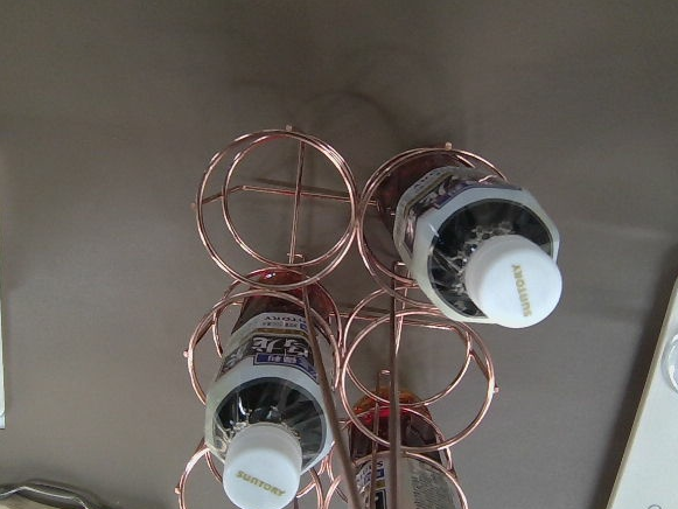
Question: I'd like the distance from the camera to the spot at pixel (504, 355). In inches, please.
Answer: 16.6 in

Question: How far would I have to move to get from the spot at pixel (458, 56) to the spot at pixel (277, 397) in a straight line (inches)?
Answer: 10.3 in

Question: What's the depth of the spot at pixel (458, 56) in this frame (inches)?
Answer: 14.7 in

